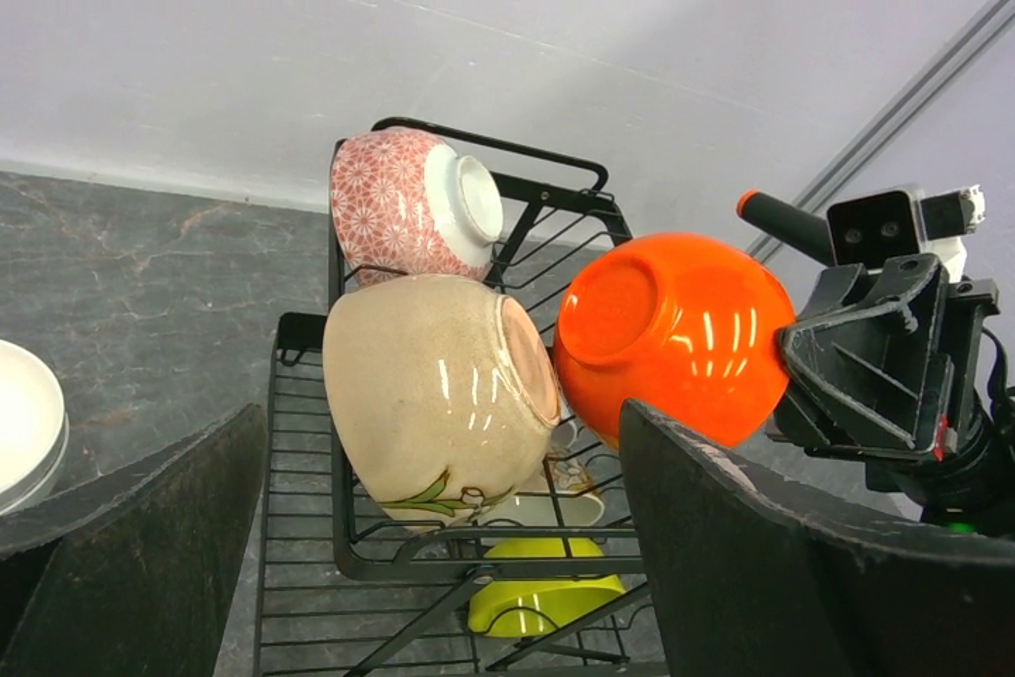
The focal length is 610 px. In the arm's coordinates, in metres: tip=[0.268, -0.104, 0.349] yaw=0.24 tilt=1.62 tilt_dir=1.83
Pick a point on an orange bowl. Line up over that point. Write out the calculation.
Orange bowl: at (677, 306)
Spot straight below the gripper: (347, 568)
Offset right in the image ≈ 0.107 m
Offset up in the image ≈ 0.090 m
Image right, in the arm's axes = (cos(yaw), sin(yaw)) = (cos(0.24), sin(0.24)) = (0.971, 0.238)
Image up, in the arm's axes = (-sin(yaw), cos(yaw)) = (-0.238, 0.971)
Move = offset right * image right + offset up * image up = 0.107 * (0.971, 0.238) + 0.090 * (-0.238, 0.971) = (0.082, 0.113) m
Target = tip + move = (0.268, -0.104) + (0.082, 0.113) = (0.350, 0.009) m
Distance to move = sqrt(0.082^2 + 0.113^2) = 0.140 m
Lined up before moving (within 0.02 m)? 0.140 >= 0.02, so no
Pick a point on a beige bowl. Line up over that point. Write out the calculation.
Beige bowl: at (436, 363)
Spot straight below the gripper: (347, 568)
Offset right in the image ≈ 0.015 m
Offset up in the image ≈ 0.059 m
Image right, in the arm's axes = (cos(yaw), sin(yaw)) = (cos(0.24), sin(0.24)) = (0.971, 0.238)
Image up, in the arm's axes = (-sin(yaw), cos(yaw)) = (-0.238, 0.971)
Move = offset right * image right + offset up * image up = 0.015 * (0.971, 0.238) + 0.059 * (-0.238, 0.971) = (0.001, 0.061) m
Target = tip + move = (0.268, -0.104) + (0.001, 0.061) = (0.269, -0.043) m
Distance to move = sqrt(0.001^2 + 0.061^2) = 0.061 m
Lined up before moving (within 0.02 m)? 0.061 >= 0.02, so no
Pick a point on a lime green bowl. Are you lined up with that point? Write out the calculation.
Lime green bowl: at (519, 610)
Spot straight below the gripper: (347, 568)
Offset right in the image ≈ 0.172 m
Offset up in the image ≈ 0.071 m (measured in the arm's xy plane; from this camera angle, the point appears below the landing spot)
Image right, in the arm's axes = (cos(yaw), sin(yaw)) = (cos(0.24), sin(0.24)) = (0.971, 0.238)
Image up, in the arm's axes = (-sin(yaw), cos(yaw)) = (-0.238, 0.971)
Move = offset right * image right + offset up * image up = 0.172 * (0.971, 0.238) + 0.071 * (-0.238, 0.971) = (0.150, 0.110) m
Target = tip + move = (0.268, -0.104) + (0.150, 0.110) = (0.418, 0.006) m
Distance to move = sqrt(0.150^2 + 0.110^2) = 0.186 m
Lined up (within 0.02 m)? 0.186 >= 0.02, so no
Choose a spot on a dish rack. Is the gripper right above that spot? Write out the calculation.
Dish rack: at (382, 621)
Spot straight below the gripper: (347, 568)
Offset right in the image ≈ 0.077 m
Offset up in the image ≈ 0.063 m (measured in the arm's xy plane; from this camera angle, the point appears below the landing spot)
Image right, in the arm's axes = (cos(yaw), sin(yaw)) = (cos(0.24), sin(0.24)) = (0.971, 0.238)
Image up, in the arm's axes = (-sin(yaw), cos(yaw)) = (-0.238, 0.971)
Move = offset right * image right + offset up * image up = 0.077 * (0.971, 0.238) + 0.063 * (-0.238, 0.971) = (0.060, 0.079) m
Target = tip + move = (0.268, -0.104) + (0.060, 0.079) = (0.328, -0.025) m
Distance to move = sqrt(0.060^2 + 0.079^2) = 0.099 m
Lined up (within 0.02 m)? 0.099 >= 0.02, so no
